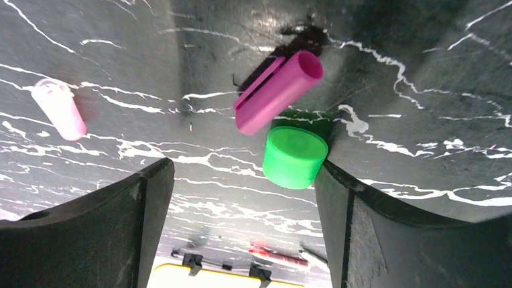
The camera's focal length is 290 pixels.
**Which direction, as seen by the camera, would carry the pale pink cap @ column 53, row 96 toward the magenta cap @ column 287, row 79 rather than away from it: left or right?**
Right

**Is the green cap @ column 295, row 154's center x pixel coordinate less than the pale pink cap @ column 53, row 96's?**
No

